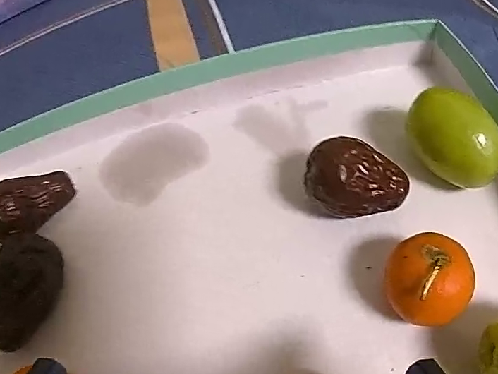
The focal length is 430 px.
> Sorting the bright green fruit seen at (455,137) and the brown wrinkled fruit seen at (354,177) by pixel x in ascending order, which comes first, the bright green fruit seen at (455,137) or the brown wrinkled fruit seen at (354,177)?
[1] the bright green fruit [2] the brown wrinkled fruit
2
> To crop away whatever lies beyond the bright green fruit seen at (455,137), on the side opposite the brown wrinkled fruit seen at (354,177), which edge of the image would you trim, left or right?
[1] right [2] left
1
